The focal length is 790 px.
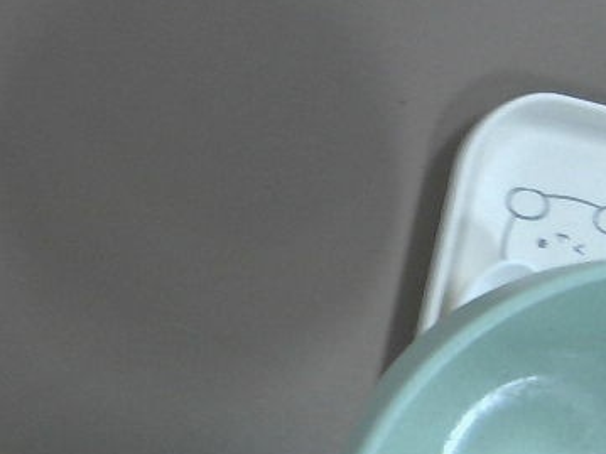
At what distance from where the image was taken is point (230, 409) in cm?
28.4

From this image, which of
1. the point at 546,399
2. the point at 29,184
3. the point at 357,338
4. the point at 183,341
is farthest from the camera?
the point at 357,338

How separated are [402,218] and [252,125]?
68mm

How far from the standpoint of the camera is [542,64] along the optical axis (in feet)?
1.013

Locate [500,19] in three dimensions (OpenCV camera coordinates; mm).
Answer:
(76, -80, 301)

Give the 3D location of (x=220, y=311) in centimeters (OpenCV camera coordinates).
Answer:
(-2.9, 3.0, 27.8)

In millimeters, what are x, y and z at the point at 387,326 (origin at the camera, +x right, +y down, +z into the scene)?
(32, 37, 300)

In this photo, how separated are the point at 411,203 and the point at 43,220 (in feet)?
0.437

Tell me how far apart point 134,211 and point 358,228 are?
3.26 inches

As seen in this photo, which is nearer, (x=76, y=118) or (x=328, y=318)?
(x=76, y=118)

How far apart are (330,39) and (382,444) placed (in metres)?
0.152

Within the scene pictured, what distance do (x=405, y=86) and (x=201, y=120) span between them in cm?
7.8

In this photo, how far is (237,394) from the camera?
11.18 inches

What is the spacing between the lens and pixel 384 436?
169 mm

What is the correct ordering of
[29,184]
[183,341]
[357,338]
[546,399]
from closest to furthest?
1. [546,399]
2. [29,184]
3. [183,341]
4. [357,338]

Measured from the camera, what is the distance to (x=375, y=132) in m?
0.290

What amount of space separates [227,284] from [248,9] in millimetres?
97

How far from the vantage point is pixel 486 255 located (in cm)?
30.9

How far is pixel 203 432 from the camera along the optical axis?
0.924 ft

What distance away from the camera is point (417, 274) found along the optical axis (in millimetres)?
302

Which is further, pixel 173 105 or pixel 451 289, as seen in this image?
pixel 451 289

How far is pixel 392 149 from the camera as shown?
0.960ft

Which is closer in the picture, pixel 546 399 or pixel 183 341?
pixel 546 399
